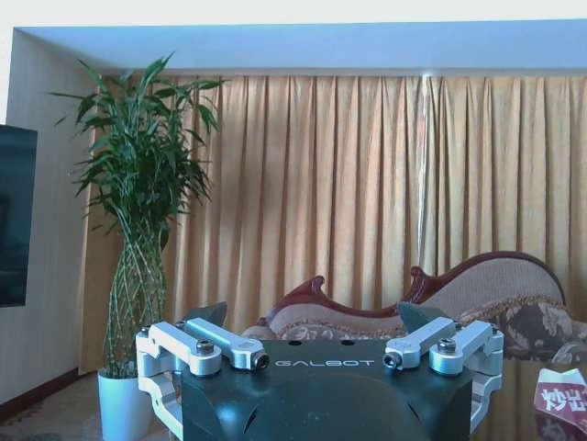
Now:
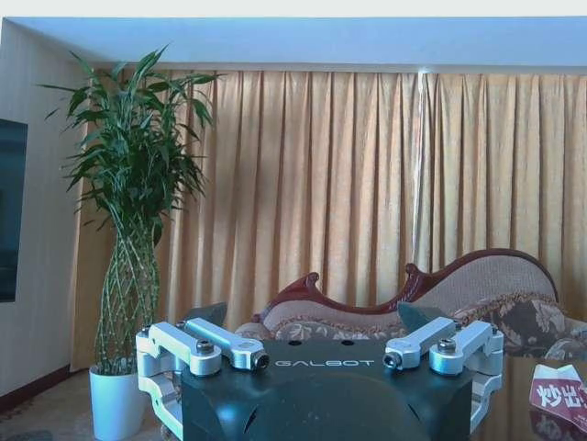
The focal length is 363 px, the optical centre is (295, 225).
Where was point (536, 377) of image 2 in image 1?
[540, 381]
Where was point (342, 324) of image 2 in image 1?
[348, 328]
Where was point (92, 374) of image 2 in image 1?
[100, 377]
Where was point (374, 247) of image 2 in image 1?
[380, 250]
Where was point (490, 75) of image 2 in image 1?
[494, 78]
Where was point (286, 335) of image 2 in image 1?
[292, 339]
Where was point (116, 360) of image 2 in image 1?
[123, 363]
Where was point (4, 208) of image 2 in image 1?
[14, 213]
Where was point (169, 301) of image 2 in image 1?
[175, 305]
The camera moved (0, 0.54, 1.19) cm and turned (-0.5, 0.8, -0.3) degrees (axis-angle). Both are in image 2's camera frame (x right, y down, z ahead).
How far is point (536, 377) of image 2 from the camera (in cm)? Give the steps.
In image 1: (540, 381)
Lens distortion: small
With the camera's turn undone = (540, 381) rotated by (0.5, -0.8, 0.3) degrees = (531, 377)
Disparity in x = 531 - 536 = -5 px, too small to triangulate
Estimated depth ~ 61.1 cm
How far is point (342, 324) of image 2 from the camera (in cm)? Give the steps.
In image 1: (348, 328)
Lens distortion: small
With the camera's turn undone = (348, 328) rotated by (0.5, -0.8, 0.3) degrees = (342, 325)
Disparity in y = 325 - 324 = 1 px, too small to triangulate
Estimated depth ~ 190.2 cm
